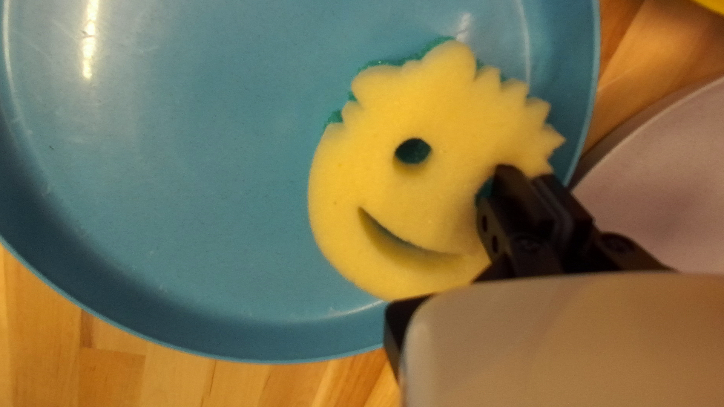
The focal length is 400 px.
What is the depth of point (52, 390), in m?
0.238
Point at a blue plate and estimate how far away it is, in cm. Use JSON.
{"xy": [169, 96], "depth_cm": 16.6}
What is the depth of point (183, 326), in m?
0.205
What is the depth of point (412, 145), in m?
0.165
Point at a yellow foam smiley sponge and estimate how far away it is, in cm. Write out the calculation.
Position in the image: (438, 123)
Edges: (348, 279), (491, 67)
Size in the image = sqrt((491 - 348)^2 + (279 - 67)^2) = 256 px
Physical size ≈ 9.8 cm
Depth = focal length * physical size / size in the image = 400 * 9.8 / 256 = 15.3 cm
